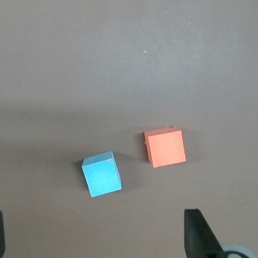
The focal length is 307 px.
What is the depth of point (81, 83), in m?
0.605
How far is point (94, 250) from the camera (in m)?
0.631
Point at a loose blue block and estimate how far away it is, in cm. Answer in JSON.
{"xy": [101, 175], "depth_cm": 56.2}
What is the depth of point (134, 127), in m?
0.613
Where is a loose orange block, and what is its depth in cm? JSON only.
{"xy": [164, 148], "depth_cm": 55.8}
